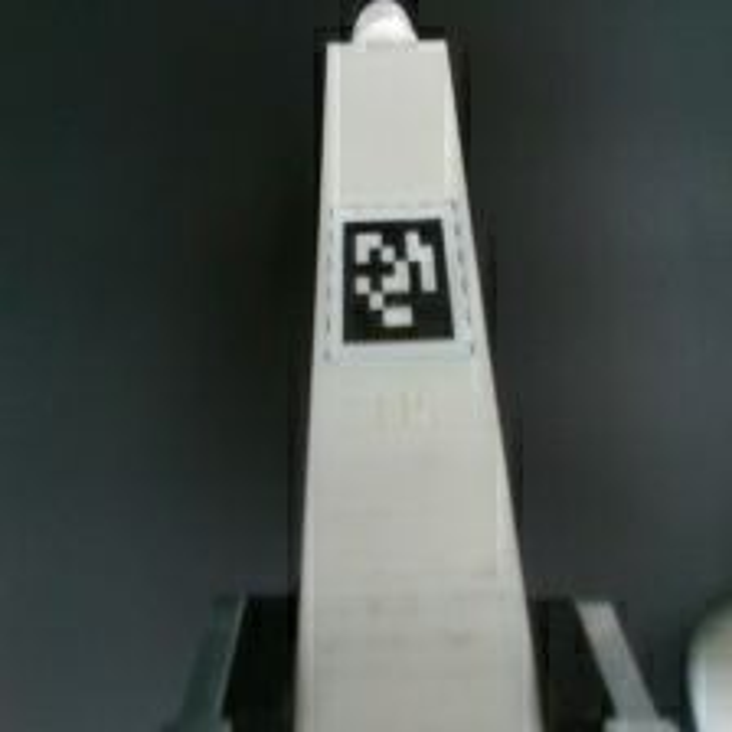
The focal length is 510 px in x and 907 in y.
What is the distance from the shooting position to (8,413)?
0.585ft

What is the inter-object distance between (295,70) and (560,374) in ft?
0.381

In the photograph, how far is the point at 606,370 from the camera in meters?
0.187

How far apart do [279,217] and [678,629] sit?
0.161 meters

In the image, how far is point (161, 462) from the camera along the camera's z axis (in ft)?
0.584

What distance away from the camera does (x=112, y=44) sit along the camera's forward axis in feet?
0.636

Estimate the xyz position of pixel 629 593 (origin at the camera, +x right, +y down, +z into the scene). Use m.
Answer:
(0.089, 0.045, 0.178)

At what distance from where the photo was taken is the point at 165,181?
189mm

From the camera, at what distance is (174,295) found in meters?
0.184

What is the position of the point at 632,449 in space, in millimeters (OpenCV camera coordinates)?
(93, 18, 184)

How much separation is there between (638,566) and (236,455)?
0.462 feet

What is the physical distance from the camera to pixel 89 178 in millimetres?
188

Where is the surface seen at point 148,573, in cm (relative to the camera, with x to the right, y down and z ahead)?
(-7.5, 4.0, 17.4)

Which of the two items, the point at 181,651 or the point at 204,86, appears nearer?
the point at 181,651

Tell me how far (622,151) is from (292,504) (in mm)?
142

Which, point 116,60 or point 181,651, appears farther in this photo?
point 116,60

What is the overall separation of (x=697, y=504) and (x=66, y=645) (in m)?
0.217

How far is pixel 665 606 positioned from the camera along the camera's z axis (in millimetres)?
178

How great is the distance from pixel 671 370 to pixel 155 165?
19.2 centimetres

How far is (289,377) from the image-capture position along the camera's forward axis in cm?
18.2
